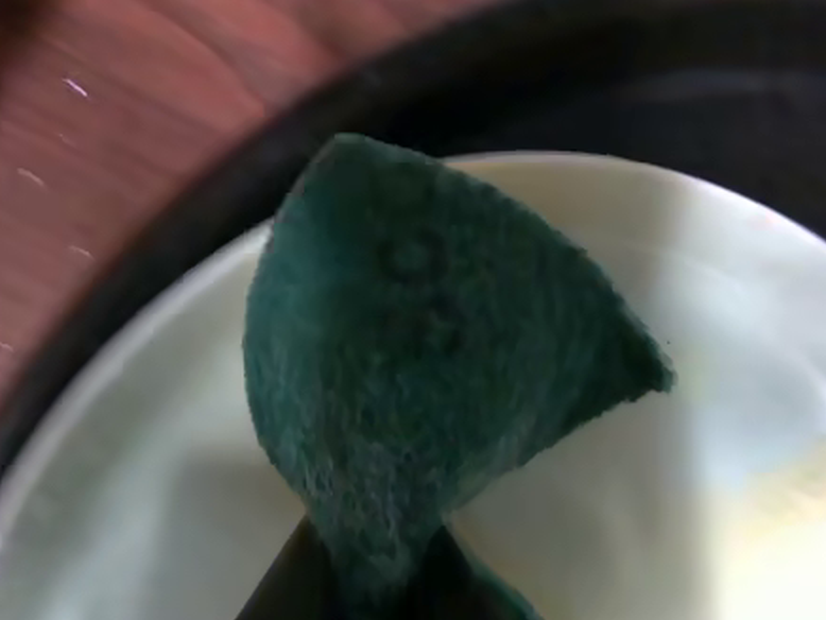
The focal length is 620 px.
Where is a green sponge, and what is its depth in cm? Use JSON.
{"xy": [447, 341], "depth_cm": 7.3}
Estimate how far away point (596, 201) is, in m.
0.115
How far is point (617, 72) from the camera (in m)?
0.118
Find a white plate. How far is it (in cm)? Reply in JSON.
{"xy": [702, 537], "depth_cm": 11.9}
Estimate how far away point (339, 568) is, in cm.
7.4
